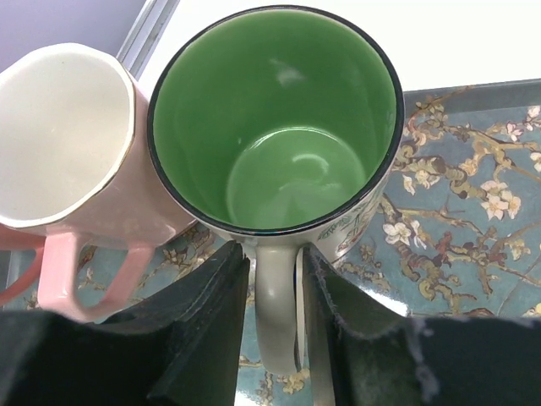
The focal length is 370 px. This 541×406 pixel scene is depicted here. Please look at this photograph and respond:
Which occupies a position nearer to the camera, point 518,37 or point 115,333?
point 115,333

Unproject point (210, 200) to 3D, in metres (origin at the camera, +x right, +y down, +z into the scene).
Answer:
(-0.029, -0.001, 0.180)

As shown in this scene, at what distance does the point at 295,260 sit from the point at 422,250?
0.119m

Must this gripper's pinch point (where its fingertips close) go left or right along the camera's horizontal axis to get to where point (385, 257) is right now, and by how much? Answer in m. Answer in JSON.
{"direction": "right", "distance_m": 0.070}

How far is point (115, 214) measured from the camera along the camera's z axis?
162 mm

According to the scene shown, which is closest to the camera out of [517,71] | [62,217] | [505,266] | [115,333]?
[115,333]

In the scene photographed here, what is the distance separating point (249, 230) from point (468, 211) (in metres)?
0.162

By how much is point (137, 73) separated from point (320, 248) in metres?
0.237

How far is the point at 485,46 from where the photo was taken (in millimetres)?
254

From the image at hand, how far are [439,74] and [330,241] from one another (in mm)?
176

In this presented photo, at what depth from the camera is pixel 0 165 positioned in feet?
0.558

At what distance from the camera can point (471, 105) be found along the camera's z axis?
240 millimetres

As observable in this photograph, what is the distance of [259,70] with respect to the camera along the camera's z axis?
0.584 feet

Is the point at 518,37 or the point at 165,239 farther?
the point at 518,37

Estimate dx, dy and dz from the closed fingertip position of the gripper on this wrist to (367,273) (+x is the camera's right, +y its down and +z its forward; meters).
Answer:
(0.059, 0.026, 0.075)

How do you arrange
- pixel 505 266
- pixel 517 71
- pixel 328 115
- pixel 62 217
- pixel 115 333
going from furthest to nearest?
1. pixel 517 71
2. pixel 505 266
3. pixel 328 115
4. pixel 62 217
5. pixel 115 333

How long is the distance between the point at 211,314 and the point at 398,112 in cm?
9.6

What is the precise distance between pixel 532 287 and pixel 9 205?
274mm

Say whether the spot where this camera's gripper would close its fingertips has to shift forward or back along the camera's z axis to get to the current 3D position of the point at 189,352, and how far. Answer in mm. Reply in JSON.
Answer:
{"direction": "back", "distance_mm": 77}

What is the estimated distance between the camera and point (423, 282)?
8.58 inches

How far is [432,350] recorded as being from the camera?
1.21 inches

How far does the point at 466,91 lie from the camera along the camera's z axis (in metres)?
0.236

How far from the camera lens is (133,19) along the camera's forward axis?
1.162 feet

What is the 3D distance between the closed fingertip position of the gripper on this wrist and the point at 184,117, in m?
0.071

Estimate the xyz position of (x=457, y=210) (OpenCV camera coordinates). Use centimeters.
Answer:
(11.8, 0.5, 22.6)

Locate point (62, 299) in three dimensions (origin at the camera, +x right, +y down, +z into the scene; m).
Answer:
(-0.082, 0.038, 0.146)
